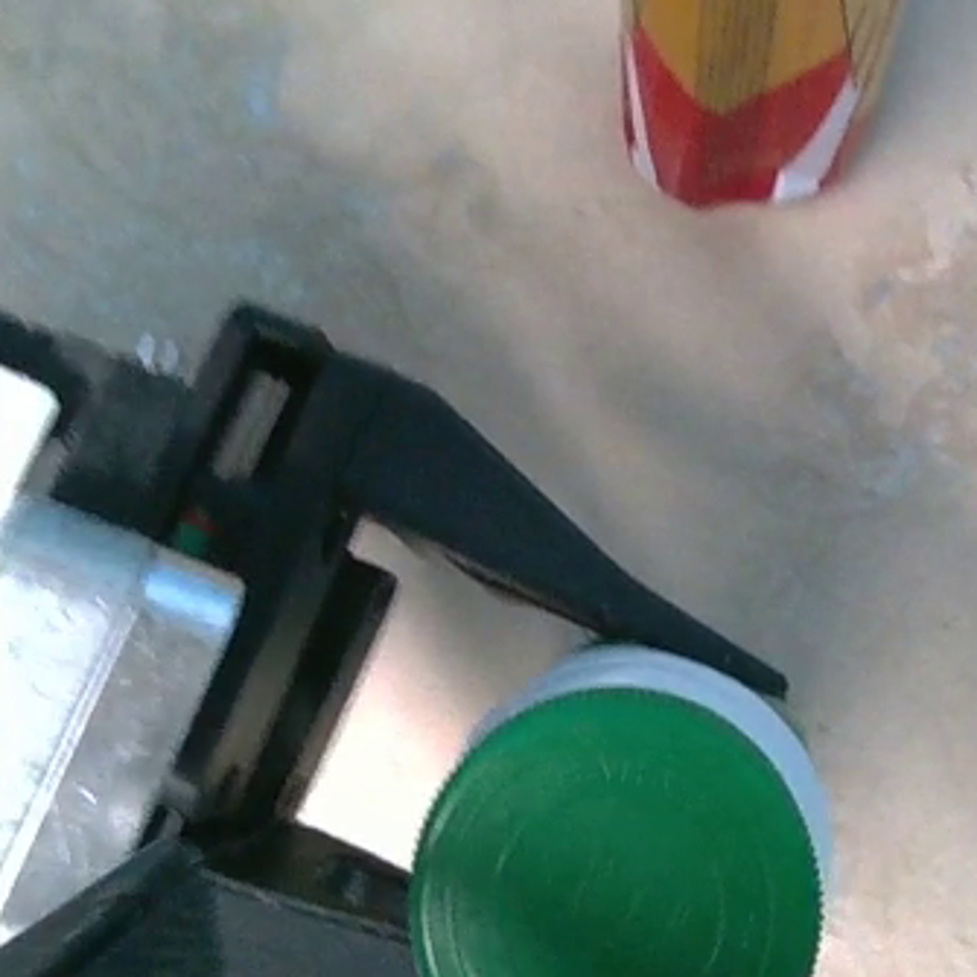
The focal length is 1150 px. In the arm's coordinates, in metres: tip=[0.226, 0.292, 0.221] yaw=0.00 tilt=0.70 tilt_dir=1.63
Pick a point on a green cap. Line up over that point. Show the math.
Green cap: pixel (619, 870)
Where the gripper would land: (622, 882)
Gap right in the image ≈ 0.000 m
Gap up in the image ≈ 0.002 m
Image right, in the arm's axes = (cos(yaw), sin(yaw)) = (cos(0.00), sin(0.00)) = (1.000, 0.000)
Image up, in the arm's axes = (-sin(yaw), cos(yaw)) = (0.000, 1.000)
Move = gap right × image right + gap up × image up = 0.000 × (1.000, 0.000) + 0.002 × (0.000, 1.000) = (0.000, 0.002) m
Goal = tip + move = (0.226, 0.292) + (0.000, 0.002) = (0.226, 0.294) m
Distance to move = √(0.000² + 0.002²) = 0.002 m
Lined up to begin with (within 0.02 m)? 0.002 < 0.02, so yes
